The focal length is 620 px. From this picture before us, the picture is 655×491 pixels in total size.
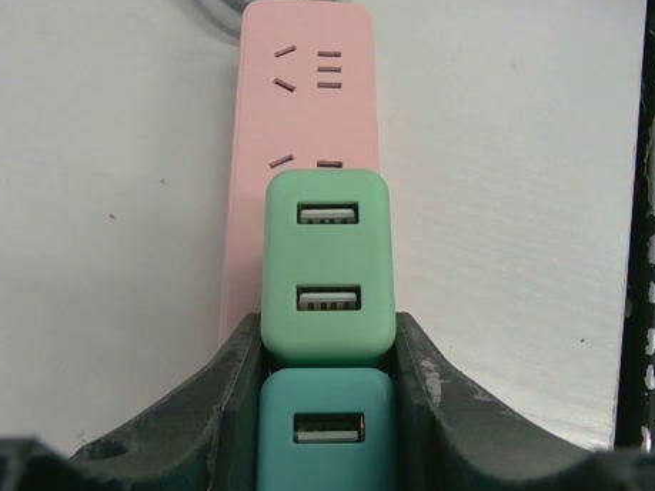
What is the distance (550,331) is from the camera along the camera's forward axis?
0.198 metres

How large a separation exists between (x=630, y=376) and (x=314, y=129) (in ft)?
0.415

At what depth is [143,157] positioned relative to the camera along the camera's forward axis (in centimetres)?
21.6

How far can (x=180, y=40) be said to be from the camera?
0.239m

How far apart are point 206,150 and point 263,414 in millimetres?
132

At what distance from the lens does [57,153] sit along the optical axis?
0.215 m

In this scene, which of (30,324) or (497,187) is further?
(497,187)

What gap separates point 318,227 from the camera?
12.3 cm

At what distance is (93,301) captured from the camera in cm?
19.3

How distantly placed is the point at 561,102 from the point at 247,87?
4.90 inches

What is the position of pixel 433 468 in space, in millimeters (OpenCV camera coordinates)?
(13, 28, 77)

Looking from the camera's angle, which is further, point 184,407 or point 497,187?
point 497,187

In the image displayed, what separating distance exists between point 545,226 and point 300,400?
0.138 metres

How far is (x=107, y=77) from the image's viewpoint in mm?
230

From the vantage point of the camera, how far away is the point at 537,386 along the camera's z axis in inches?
7.47

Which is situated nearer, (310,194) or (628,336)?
(310,194)

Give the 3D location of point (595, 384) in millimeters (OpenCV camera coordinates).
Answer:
(84, 44, 191)

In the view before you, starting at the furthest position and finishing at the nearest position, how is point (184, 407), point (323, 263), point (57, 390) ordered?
point (57, 390), point (323, 263), point (184, 407)

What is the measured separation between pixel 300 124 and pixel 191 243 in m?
0.053

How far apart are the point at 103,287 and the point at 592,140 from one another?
183 millimetres

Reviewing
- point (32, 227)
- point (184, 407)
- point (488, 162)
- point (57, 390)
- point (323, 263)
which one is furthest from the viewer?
point (488, 162)

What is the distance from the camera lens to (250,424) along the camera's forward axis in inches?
3.91

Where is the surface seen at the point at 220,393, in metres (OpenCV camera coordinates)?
(-0.016, 0.023, 0.095)
